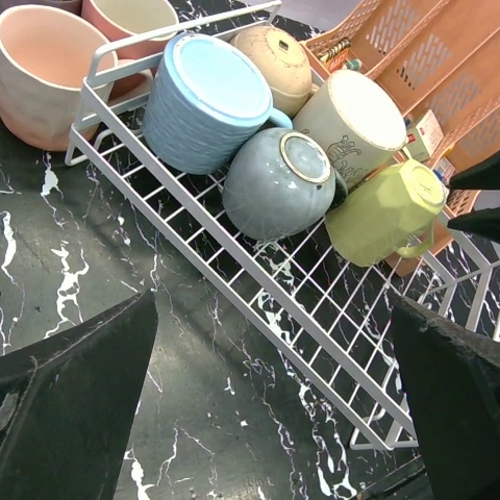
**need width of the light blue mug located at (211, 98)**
12.1cm

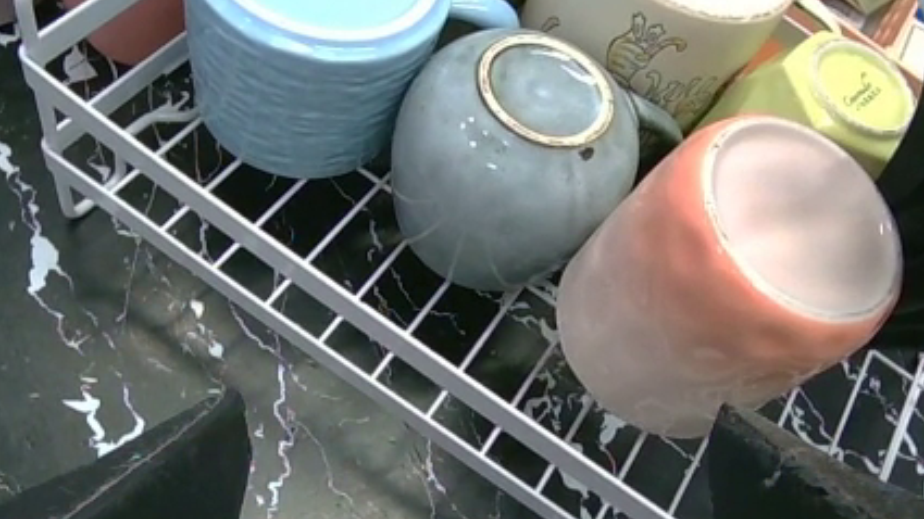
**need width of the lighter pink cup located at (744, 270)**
8.0cm

